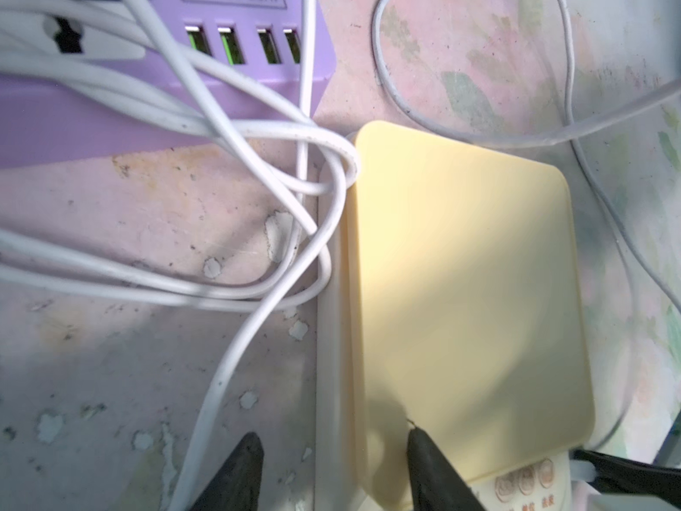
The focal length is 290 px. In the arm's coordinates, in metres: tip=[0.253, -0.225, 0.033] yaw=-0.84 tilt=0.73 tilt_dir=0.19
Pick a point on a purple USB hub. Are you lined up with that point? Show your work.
Purple USB hub: pixel (2, 121)
Going straight down, the gripper lands at: (315, 418)
Error right in the picture ≈ -0.089 m
Error up in the picture ≈ 0.082 m
Picture right, in the arm's axes = (cos(yaw), sin(yaw)) = (cos(-0.84), sin(-0.84)) = (0.667, -0.745)
Picture up, in the arm's axes = (-sin(yaw), cos(yaw)) = (0.745, 0.667)
Move = error right × picture right + error up × picture up = -0.089 × (0.667, -0.745) + 0.082 × (0.745, 0.667) = (0.002, 0.121) m
Goal = tip + move = (0.253, -0.225) + (0.002, 0.121) = (0.255, -0.104) m
Distance to move = √(0.002² + 0.121²) = 0.121 m
Lined up (within 0.02 m)? 0.121 ≥ 0.02, so no
